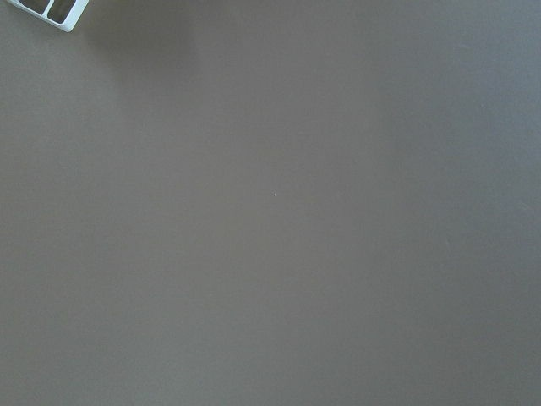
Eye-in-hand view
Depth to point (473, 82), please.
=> That's 37.2 cm.
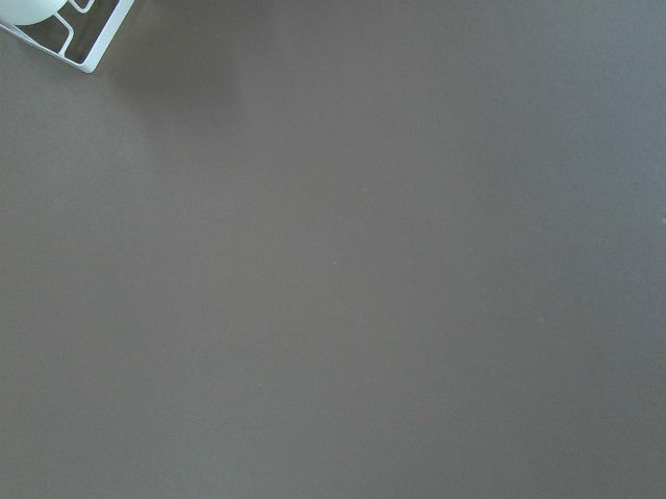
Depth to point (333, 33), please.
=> That's 40.7 cm.
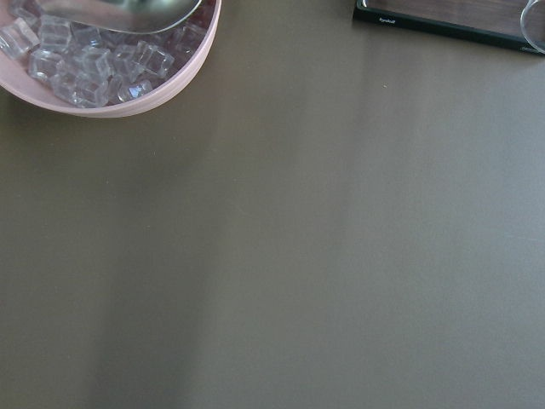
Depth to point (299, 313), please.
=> That's 36.7 cm.
